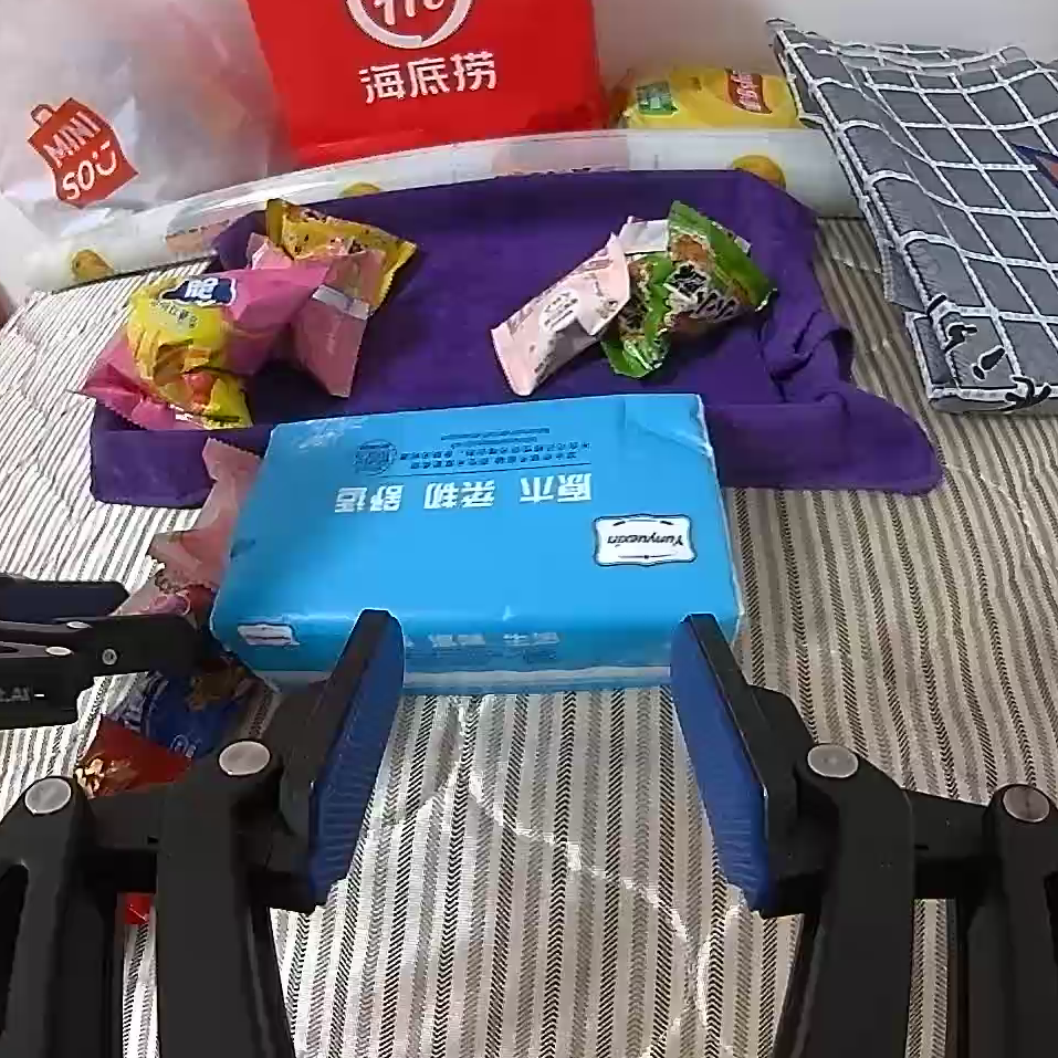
Suppose a cable pulls the blue tissue pack and the small pink packet at (561, 324) toward the lens at the same speed. Does the blue tissue pack arrive first?
A) no
B) yes
B
If depth keying removed only the more distant of the small pink packet at (561, 324) and the blue tissue pack, would the blue tissue pack stay in the picture?
A) no
B) yes
B
From one position equally far from both, which of the small pink packet at (561, 324) or the blue tissue pack would still fit entirely in the frame at a tighter zoom?
A) the small pink packet
B) the blue tissue pack
A
After setting the jaws for the blue tissue pack and then reaching for the small pink packet at (561, 324), is the jaw gap too wide or too narrow?
A) too wide
B) too narrow
A
